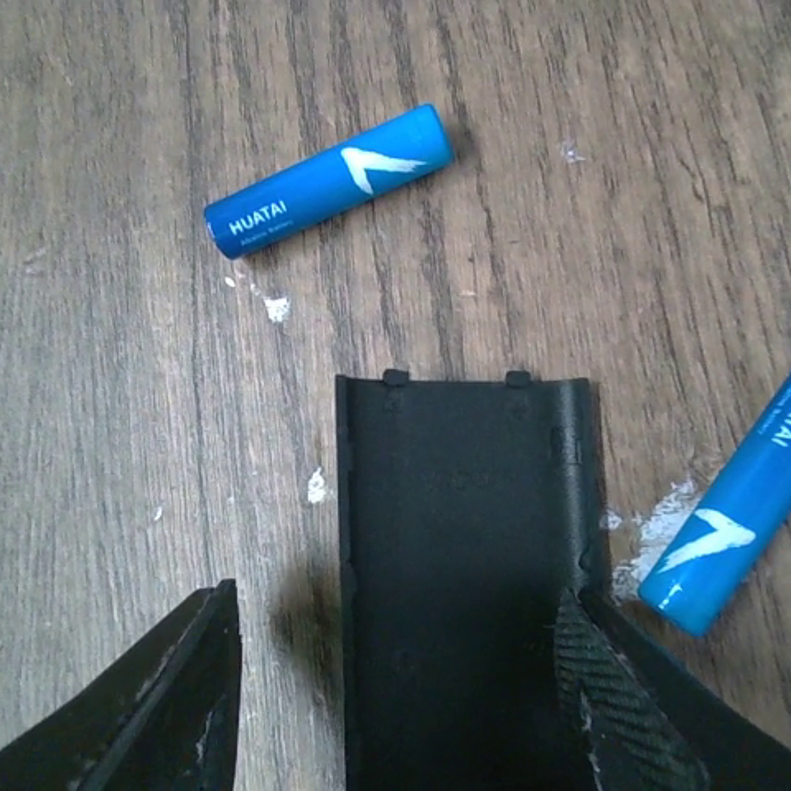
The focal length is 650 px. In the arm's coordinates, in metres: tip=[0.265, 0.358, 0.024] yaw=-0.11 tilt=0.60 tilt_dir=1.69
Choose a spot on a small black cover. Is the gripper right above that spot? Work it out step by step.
Small black cover: at (458, 544)
Going straight down, the gripper lands at: (428, 622)
Error right in the image: about 0.005 m
Error up in the image: about 0.012 m
Image right, in the arm's axes = (cos(yaw), sin(yaw)) = (cos(-0.11), sin(-0.11)) = (0.994, -0.110)
Image up, in the arm's axes = (-sin(yaw), cos(yaw)) = (0.110, 0.994)
Move = error right * image right + error up * image up = 0.005 * (0.994, -0.110) + 0.012 * (0.110, 0.994) = (0.006, 0.011) m
Goal = tip + move = (0.265, 0.358) + (0.006, 0.011) = (0.271, 0.369) m
Distance to move = sqrt(0.006^2 + 0.011^2) = 0.013 m
Lined up (within 0.02 m)? 0.013 < 0.02, so yes
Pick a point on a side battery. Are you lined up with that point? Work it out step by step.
Side battery: at (755, 495)
Going straight down, the gripper lands at: (428, 622)
Error right in the image: about 0.046 m
Error up in the image: about 0.020 m
Image right, in the arm's axes = (cos(yaw), sin(yaw)) = (cos(-0.11), sin(-0.11)) = (0.994, -0.110)
Image up, in the arm's axes = (-sin(yaw), cos(yaw)) = (0.110, 0.994)
Move = error right * image right + error up * image up = 0.046 * (0.994, -0.110) + 0.020 * (0.110, 0.994) = (0.048, 0.015) m
Goal = tip + move = (0.265, 0.358) + (0.048, 0.015) = (0.313, 0.373) m
Distance to move = sqrt(0.048^2 + 0.015^2) = 0.050 m
Lined up (within 0.02 m)? 0.050 >= 0.02, so no
